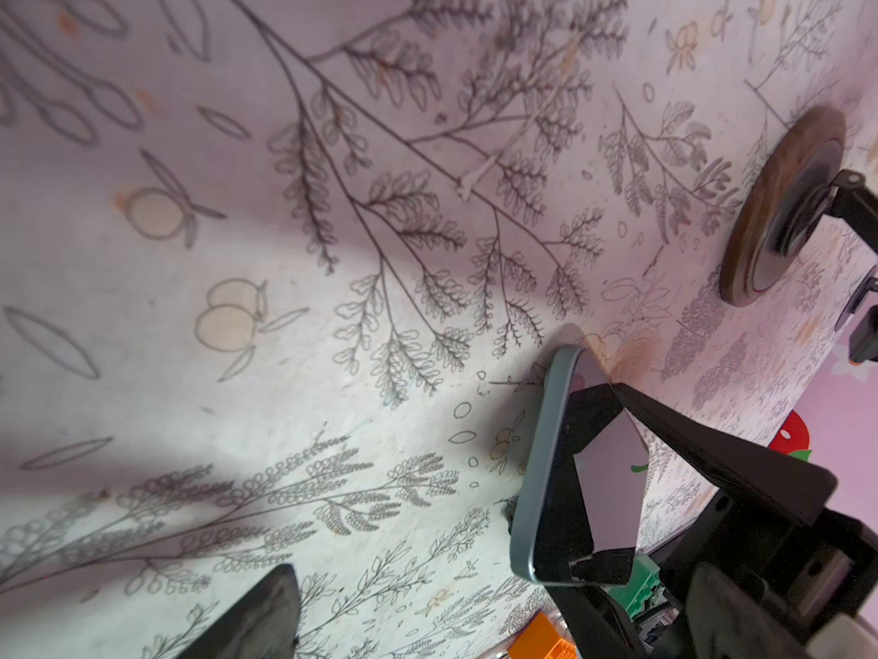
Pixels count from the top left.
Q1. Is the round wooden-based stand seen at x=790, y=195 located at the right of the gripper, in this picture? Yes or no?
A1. Yes.

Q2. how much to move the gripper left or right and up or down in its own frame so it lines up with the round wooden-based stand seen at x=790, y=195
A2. Right 13.6 cm, then up 5.5 cm.

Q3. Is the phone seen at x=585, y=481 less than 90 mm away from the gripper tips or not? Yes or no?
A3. Yes.

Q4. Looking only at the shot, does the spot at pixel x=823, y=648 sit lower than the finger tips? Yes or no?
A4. Yes.

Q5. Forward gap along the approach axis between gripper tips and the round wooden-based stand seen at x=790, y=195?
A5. 13.9 cm.

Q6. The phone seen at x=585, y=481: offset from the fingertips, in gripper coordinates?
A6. Right 3.2 cm, then down 2.1 cm, then forward 5.3 cm.

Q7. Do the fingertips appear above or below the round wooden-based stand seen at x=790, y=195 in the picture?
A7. Below.

